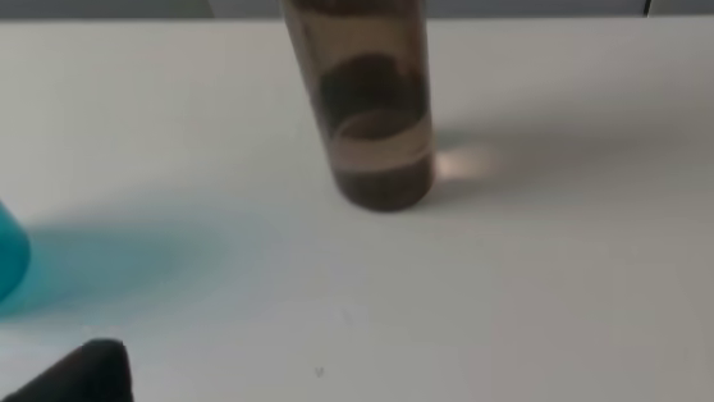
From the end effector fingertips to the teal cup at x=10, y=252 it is 38 centimeters.
